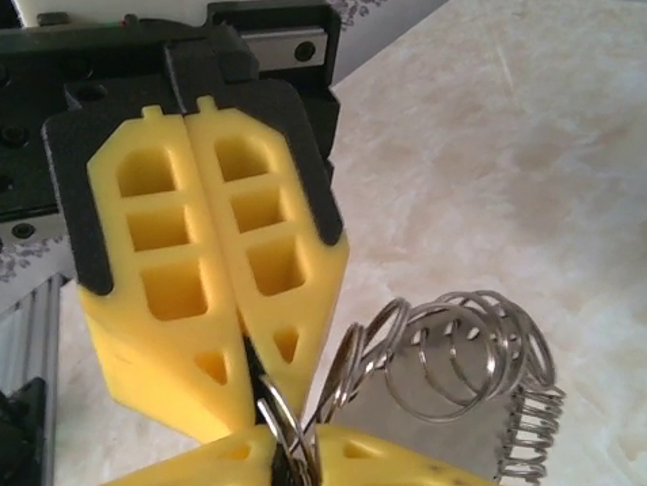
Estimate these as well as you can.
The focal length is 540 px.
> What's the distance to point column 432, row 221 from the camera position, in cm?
45.8cm
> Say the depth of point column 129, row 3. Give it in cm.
11.8cm
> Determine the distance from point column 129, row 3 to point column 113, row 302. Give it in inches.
2.8in
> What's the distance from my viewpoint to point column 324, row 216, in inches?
4.2in
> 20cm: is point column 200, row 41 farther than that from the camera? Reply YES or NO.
NO
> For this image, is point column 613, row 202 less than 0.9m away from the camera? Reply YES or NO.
YES
